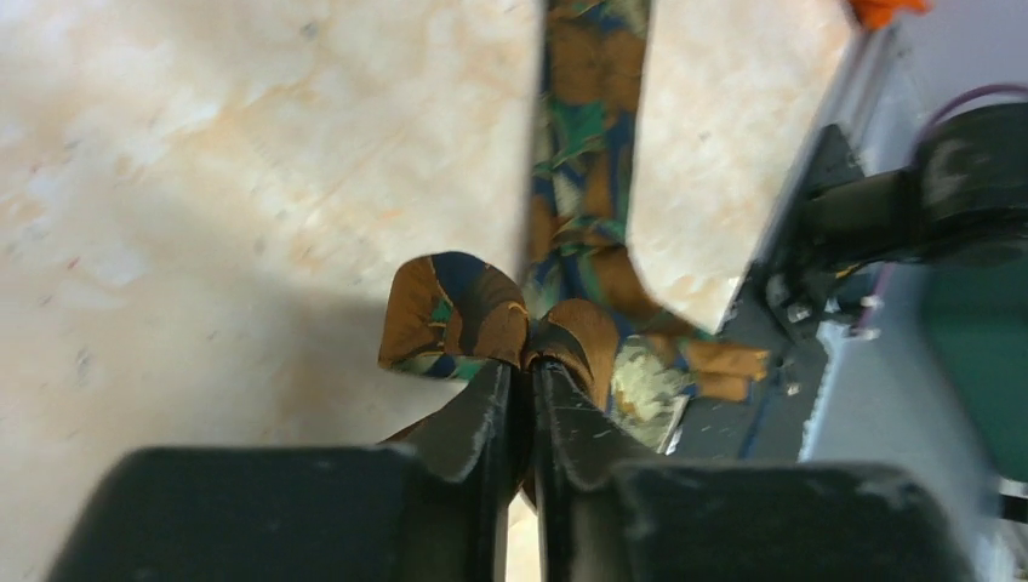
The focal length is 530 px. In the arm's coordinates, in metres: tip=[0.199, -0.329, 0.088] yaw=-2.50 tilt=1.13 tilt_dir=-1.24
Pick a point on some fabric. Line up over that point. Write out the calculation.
Fabric: at (647, 363)
Going straight down, the gripper lands at: (522, 359)
Offset right in the image: about 0.117 m
Offset up in the image: about 0.003 m
Image right, in the arm's axes = (cos(yaw), sin(yaw)) = (cos(-2.50), sin(-2.50)) = (-0.801, -0.598)
Image up, in the arm's axes = (-sin(yaw), cos(yaw)) = (0.598, -0.801)
Move = offset right * image right + offset up * image up = 0.117 * (-0.801, -0.598) + 0.003 * (0.598, -0.801) = (-0.092, -0.072) m
Target = tip + move = (0.199, -0.329) + (-0.092, -0.072) = (0.107, -0.401) m
Distance to move = sqrt((-0.092)^2 + (-0.072)^2) = 0.117 m
Already lined up (within 0.02 m)? 0.117 >= 0.02, so no
